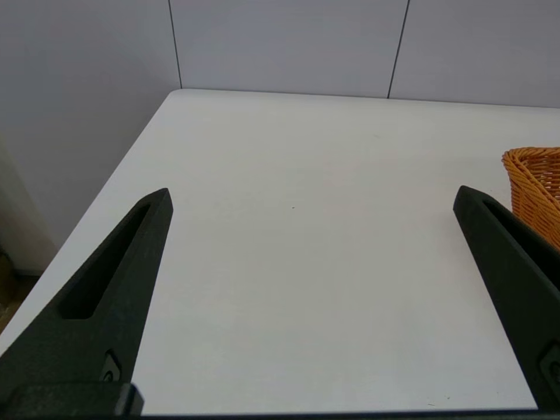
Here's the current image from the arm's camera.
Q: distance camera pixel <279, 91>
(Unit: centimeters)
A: Roughly 72.1 cm from the viewpoint.
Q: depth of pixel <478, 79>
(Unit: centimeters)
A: That's 70.3 cm.
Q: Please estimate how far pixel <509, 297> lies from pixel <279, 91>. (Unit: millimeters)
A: The distance is about 678 mm.
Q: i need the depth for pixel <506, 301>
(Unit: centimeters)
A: It's about 9.4 cm away.
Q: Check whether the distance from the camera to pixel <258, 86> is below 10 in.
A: No.
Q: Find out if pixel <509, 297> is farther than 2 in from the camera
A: Yes.
